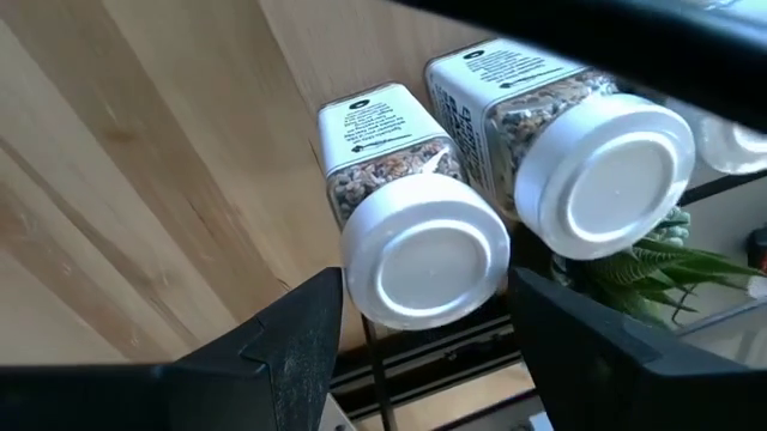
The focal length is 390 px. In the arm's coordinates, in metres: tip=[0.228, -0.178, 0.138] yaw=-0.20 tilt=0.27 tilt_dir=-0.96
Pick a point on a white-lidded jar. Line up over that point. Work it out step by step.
White-lidded jar: at (412, 259)
Where the gripper would land: (425, 283)
Gap right in the image ≈ -0.004 m
Gap up in the image ≈ 0.009 m
Image right, in the arm's axes = (cos(yaw), sin(yaw)) = (cos(-0.20), sin(-0.20)) = (0.980, -0.199)
Image up, in the arm's axes = (-sin(yaw), cos(yaw)) = (0.199, 0.980)
Move = gap right × image right + gap up × image up = -0.004 × (0.980, -0.199) + 0.009 × (0.199, 0.980) = (-0.002, 0.010) m
Target = tip + move = (0.228, -0.178) + (-0.002, 0.010) = (0.226, -0.168) m
Distance to move = √((-0.002)² + 0.010²) = 0.010 m
Lined up before moving (within 0.02 m)? 0.010 < 0.02, so yes
